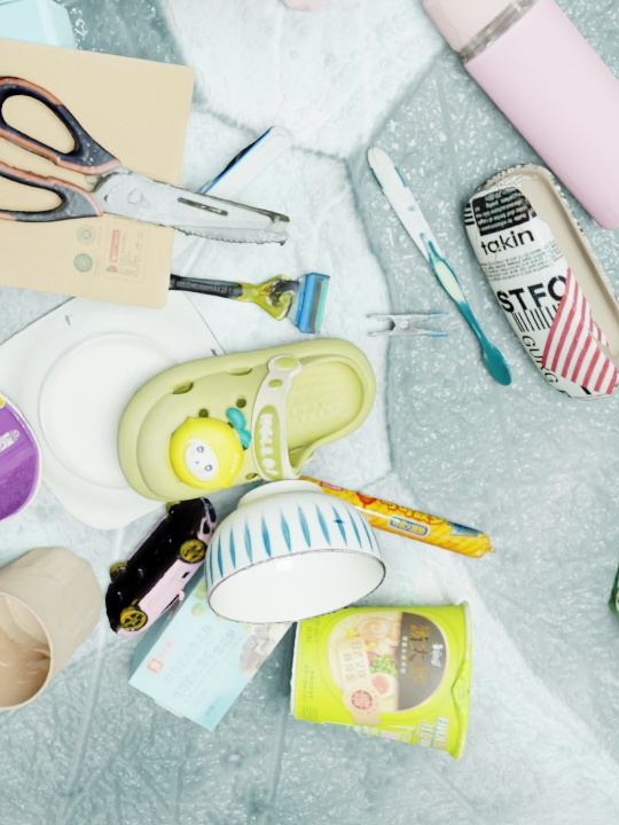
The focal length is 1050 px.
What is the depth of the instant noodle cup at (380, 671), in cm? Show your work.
Opposite edges: (290, 680), (470, 680)
True size ~ 13.0 cm
Size in pixels = 470 - 290 = 180 px
Distance from the camera = focal length * true size / size in pixels = 1050 * 13.0 / 180 = 75.8 cm
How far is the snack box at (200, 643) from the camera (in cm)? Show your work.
Opposite edges: (291, 622), (210, 731)
True size ~ 9.9 cm
Size in pixels = sqrt((291 - 210)**2 + (731 - 622)**2) = 136 px
Distance from the camera = focal length * true size / size in pixels = 1050 * 9.9 / 136 = 76.4 cm
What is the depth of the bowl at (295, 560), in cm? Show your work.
Opposite edges: (204, 564), (384, 565)
True size ~ 11.7 cm
Size in pixels = sqrt((384 - 204)**2 + (565 - 564)**2) = 180 px
Distance from the camera = focal length * true size / size in pixels = 1050 * 11.7 / 180 = 68.2 cm
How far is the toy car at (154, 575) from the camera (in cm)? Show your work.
Opposite edges: (215, 511), (108, 622)
True size ~ 11.1 cm
Size in pixels = sqrt((215 - 108)**2 + (622 - 511)**2) = 154 px
Distance from the camera = focal length * true size / size in pixels = 1050 * 11.1 / 154 = 75.7 cm
